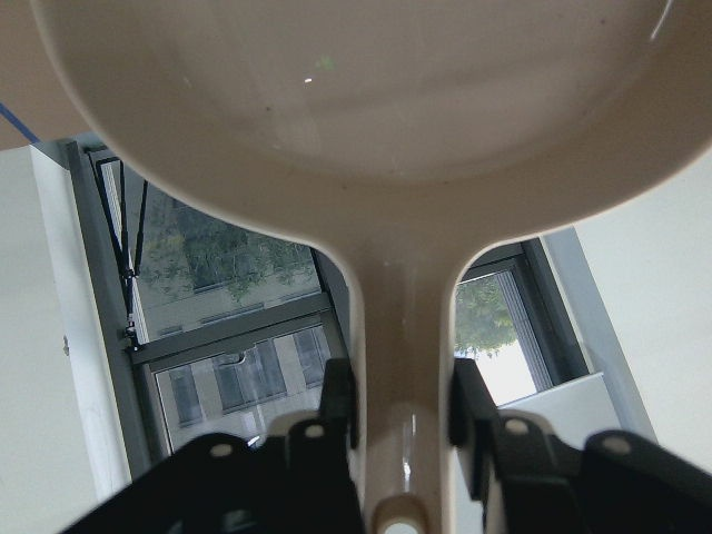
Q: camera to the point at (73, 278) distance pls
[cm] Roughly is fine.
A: 158
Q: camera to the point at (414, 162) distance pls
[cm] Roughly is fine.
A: 18
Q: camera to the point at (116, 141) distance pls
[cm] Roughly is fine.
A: 14
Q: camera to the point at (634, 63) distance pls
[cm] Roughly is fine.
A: 16
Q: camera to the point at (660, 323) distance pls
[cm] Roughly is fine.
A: 173
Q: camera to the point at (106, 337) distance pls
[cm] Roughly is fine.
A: 170
